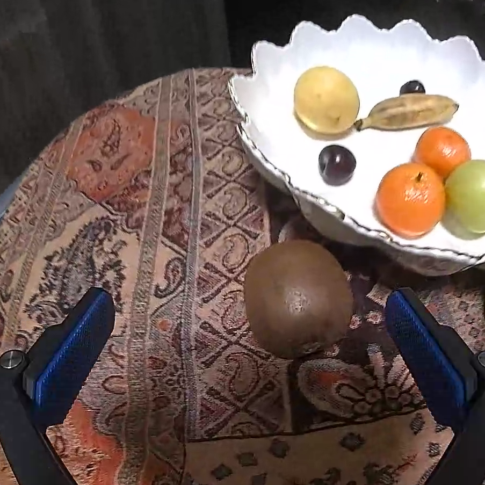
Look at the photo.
Query: With the camera held level facing north, which way from centre lies the yellow round fruit at (326, 99), east or west?
1. west 2. east
Result: 2
Query: If I flick the dark grape at (335, 159) sideways toward whichever left-or-right border of the image is farthest, does it go right or left?
1. left 2. right
Result: 1
Query: If a robot cleared objects in order of distance from the camera, farthest first, would the brown kiwi be cleared before the dark grape at (335, 159)?
1. no 2. yes
Result: 1
Query: Rebuilding this photo as paper cutout layers, should the brown kiwi be placed in front of the yellow round fruit at (326, 99)?
1. no 2. yes
Result: 2
Query: If you need the shorter item, which of the dark grape at (335, 159) or the brown kiwi should you not choose?
1. the dark grape 2. the brown kiwi
Result: 2
Query: If you stood where the camera is, facing the same way, which way, left or right, would you turn your head to look straight at the yellow round fruit at (326, 99)?
1. left 2. right
Result: 2
